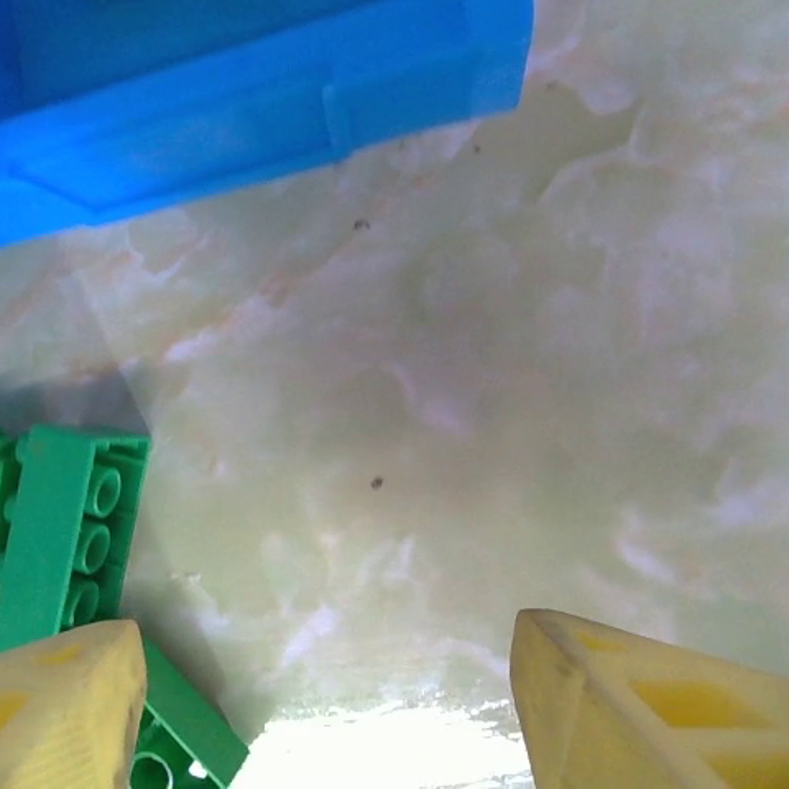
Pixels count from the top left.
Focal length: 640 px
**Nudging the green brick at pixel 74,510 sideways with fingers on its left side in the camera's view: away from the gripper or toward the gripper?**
Toward the gripper

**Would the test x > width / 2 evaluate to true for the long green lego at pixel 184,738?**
No

